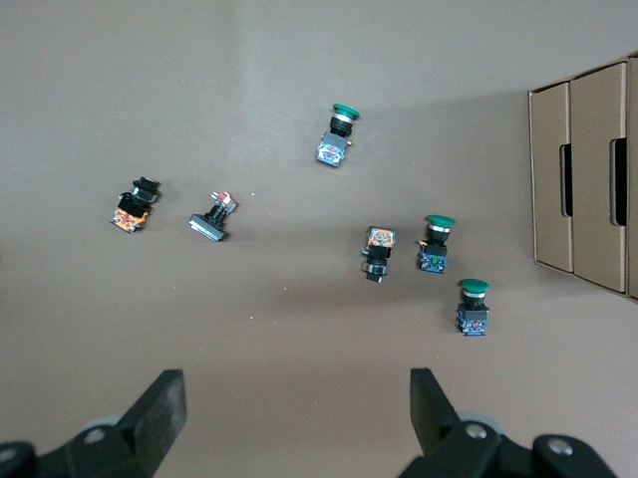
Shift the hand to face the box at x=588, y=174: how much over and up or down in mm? Right 314 mm / up 102 mm
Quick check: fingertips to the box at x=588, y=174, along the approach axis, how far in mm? 277 mm
